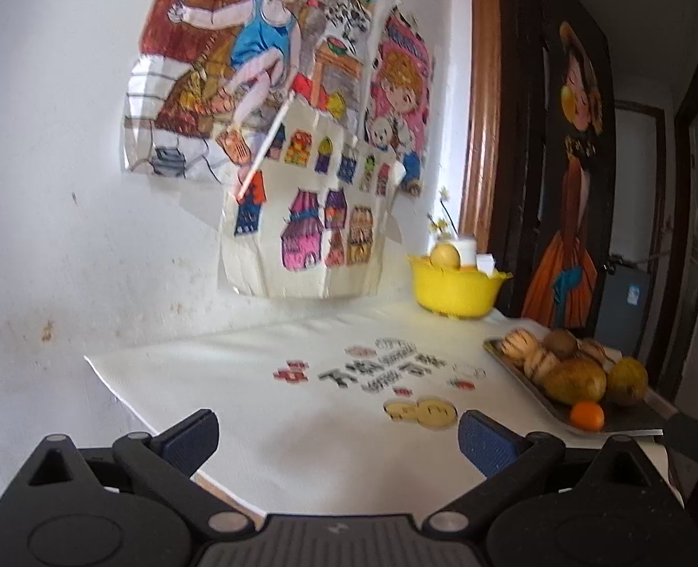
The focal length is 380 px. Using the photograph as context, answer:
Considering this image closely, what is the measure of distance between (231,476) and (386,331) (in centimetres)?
38.7

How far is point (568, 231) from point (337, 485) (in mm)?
1279

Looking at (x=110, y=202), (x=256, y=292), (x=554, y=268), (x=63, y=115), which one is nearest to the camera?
(x=63, y=115)

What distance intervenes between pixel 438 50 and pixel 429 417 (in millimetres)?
837

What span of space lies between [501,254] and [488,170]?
26.1cm

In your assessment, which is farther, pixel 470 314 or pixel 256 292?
pixel 470 314

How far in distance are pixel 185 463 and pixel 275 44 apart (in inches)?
18.48

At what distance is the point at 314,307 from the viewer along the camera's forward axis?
0.565 metres

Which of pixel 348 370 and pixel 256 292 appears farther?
pixel 256 292

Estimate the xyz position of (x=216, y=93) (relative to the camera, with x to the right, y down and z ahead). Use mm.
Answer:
(-141, -212, 357)

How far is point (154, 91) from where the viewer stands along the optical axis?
0.294 meters

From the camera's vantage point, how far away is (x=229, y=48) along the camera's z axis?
348 mm

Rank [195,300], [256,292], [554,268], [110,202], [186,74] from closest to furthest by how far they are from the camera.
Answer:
[110,202] < [186,74] < [195,300] < [256,292] < [554,268]

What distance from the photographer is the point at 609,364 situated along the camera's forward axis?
0.446 m

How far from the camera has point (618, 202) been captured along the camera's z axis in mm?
2033

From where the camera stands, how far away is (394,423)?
275 millimetres

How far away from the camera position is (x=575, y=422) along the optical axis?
269mm

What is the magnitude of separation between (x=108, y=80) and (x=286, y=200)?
0.889ft

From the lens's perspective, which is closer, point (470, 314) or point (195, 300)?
point (195, 300)

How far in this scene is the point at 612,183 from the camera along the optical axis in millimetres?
1344

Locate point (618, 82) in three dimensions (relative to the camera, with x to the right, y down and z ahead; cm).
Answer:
(196.7, -153.8, 193.2)

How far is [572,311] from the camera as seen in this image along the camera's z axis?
128.3 cm

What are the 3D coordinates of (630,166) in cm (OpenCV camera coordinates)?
(192.8, -86.0, 196.1)
